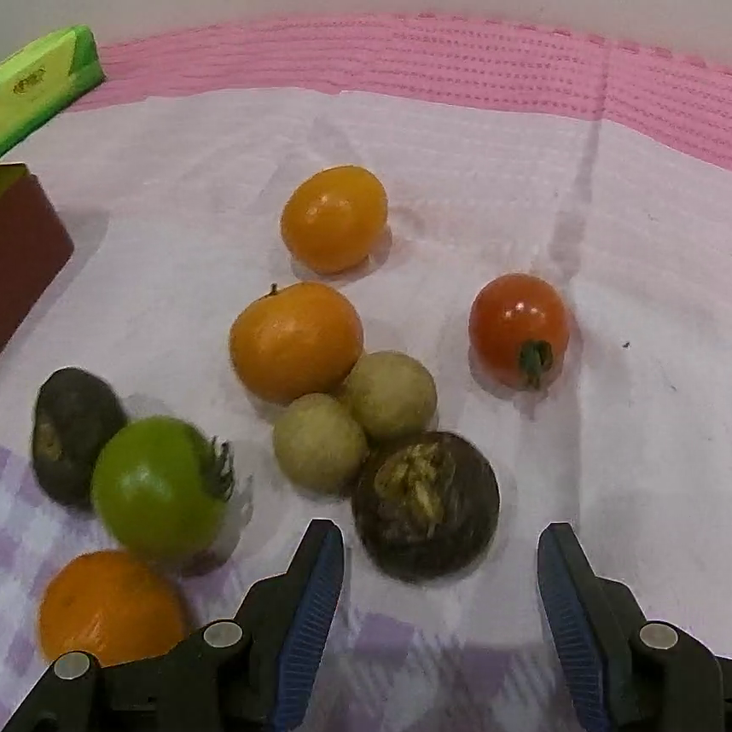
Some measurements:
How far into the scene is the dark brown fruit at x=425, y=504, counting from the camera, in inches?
4.6 inches
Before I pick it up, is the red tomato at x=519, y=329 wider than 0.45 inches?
Yes
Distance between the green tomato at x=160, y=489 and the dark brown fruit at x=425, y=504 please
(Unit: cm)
6.3 centimeters
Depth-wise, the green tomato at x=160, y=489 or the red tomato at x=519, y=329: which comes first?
The green tomato
